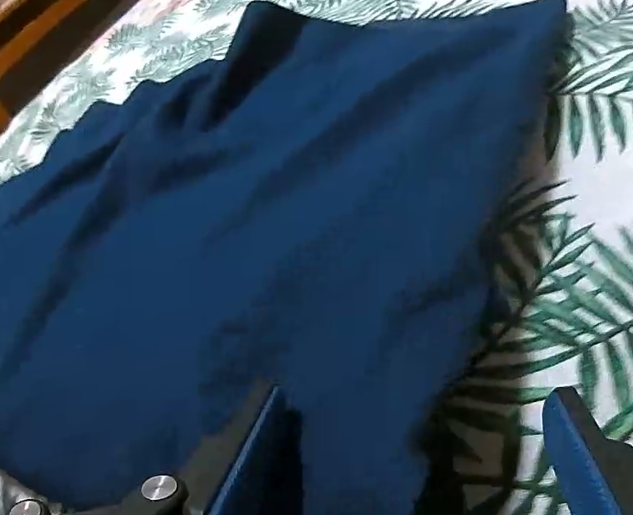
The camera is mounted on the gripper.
How far away from the viewer does the spot at pixel (443,278) sit? No need to be exact.

Roughly 5 inches.

How far away from the viewer does the spot at pixel (368,442) sit? No need to be exact.

Roughly 4 inches.

How far away from the viewer does the spot at pixel (68,10) sit? No need to be exact.

Roughly 58 inches.

How far away from the viewer does the spot at pixel (6,302) sit? No need to be exact.

Roughly 10 inches.

How far away from the viewer does the spot at pixel (598,346) sit? No need to be exact.

Roughly 5 inches.

How far away from the viewer does the spot at pixel (608,441) sit? No need to be exact.

Roughly 3 inches.

From the camera, how far is the spot at pixel (187,484)? No need to be exact.

Roughly 3 inches.

